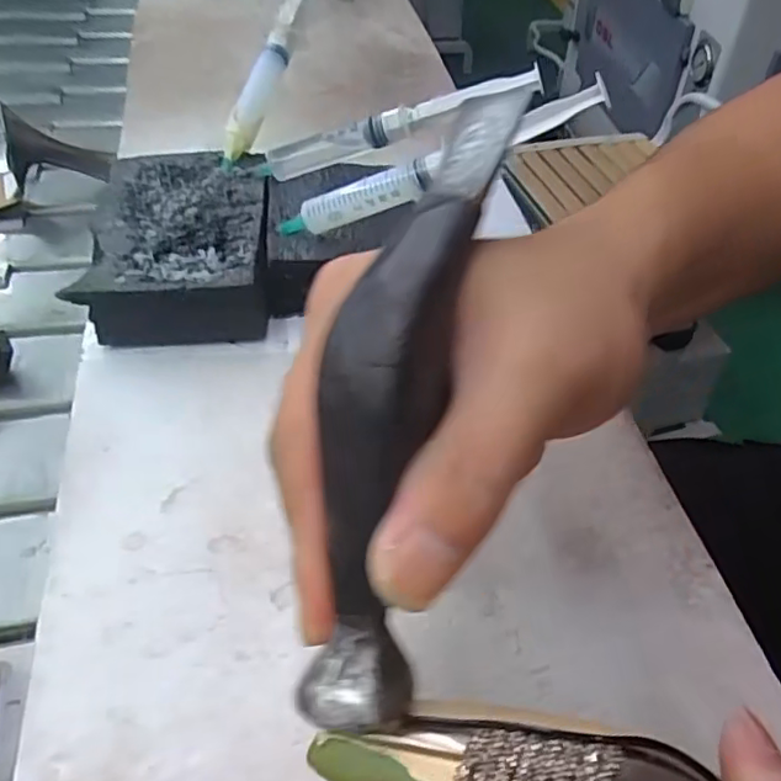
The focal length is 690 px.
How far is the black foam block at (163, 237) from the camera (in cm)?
36.0
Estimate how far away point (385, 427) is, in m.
0.15
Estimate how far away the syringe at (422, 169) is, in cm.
32.1
